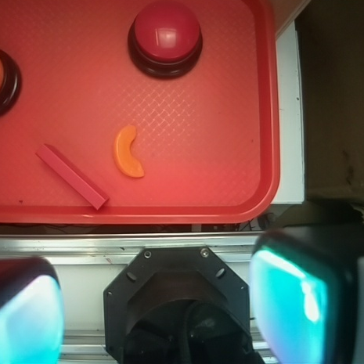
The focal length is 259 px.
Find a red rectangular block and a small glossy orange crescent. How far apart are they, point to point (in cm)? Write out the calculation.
Red rectangular block: at (71, 176), depth ≈ 27.1 cm
Small glossy orange crescent: at (128, 151), depth ≈ 29.0 cm
Gap across the image ≈ 6.5 cm
Depth gap = 29.0 − 27.1 = 1.9 cm
Straight-line distance = √(gap across the image² + depth gap²) = √(6.5² + 1.9²) = 6.8 cm
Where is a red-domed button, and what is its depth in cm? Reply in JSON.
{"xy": [164, 36], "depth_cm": 27.3}
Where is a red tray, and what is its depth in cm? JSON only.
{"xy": [248, 105], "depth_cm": 30.7}
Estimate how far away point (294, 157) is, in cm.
31.2
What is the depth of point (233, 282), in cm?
25.9
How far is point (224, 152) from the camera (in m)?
0.303
